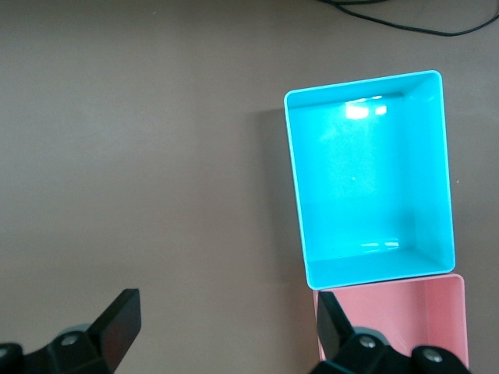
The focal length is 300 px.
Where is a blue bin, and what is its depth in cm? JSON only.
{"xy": [368, 144], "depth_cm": 56.2}
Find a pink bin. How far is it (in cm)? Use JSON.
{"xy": [416, 311], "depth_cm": 58.3}
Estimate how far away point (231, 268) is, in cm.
59.1
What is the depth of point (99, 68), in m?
0.56
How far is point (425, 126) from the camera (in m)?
0.50
